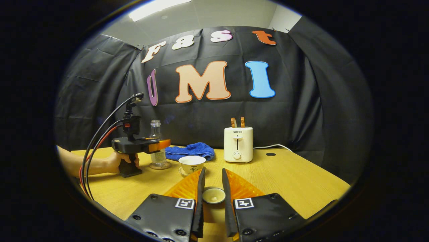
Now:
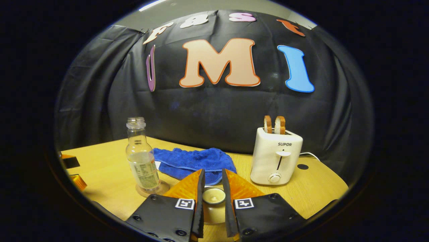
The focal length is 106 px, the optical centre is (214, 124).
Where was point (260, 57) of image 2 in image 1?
[231, 75]
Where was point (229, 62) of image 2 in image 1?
[208, 82]
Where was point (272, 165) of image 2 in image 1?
[233, 146]
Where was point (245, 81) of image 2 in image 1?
[220, 96]
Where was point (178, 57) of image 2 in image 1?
[173, 78]
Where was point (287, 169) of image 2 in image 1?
[245, 148]
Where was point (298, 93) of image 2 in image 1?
[260, 99]
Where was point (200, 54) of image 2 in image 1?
[188, 78]
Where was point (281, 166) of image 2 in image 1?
[239, 146]
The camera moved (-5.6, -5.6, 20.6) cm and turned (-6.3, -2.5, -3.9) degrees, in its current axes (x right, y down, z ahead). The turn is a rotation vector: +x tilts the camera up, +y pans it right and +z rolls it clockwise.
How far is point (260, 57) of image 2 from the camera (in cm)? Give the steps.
Same point in image 1: (231, 75)
Lens distortion: too large to triangulate
Estimated depth ≈ 37.1 cm
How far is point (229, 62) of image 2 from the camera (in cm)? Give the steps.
Same point in image 1: (208, 82)
Lens distortion: too large to triangulate
Estimated depth ≈ 41.1 cm
